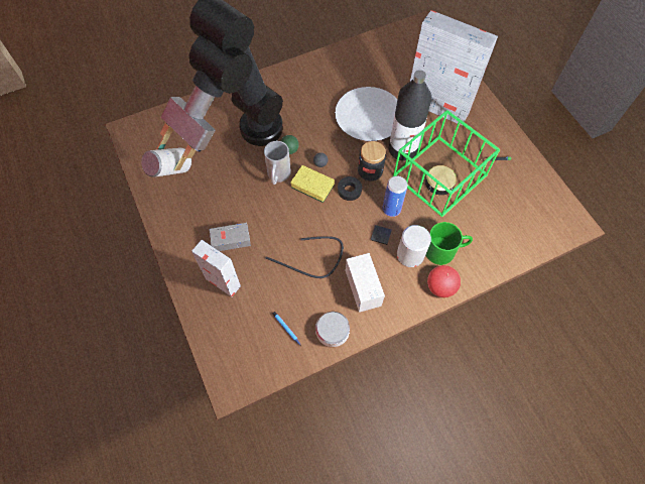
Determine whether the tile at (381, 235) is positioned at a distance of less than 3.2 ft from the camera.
No.

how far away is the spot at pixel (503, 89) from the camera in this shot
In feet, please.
Approximately 8 ft.

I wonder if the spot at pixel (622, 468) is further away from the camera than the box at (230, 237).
Yes.

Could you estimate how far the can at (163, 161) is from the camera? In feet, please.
Roughly 4 ft.

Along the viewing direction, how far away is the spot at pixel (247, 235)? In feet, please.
Its depth is about 5 ft.

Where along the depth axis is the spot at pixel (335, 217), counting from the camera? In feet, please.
Somewhere near 5 ft.

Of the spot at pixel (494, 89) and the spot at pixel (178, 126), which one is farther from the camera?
The spot at pixel (494, 89) is farther.

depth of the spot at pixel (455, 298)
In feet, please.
Depth: 5 ft.

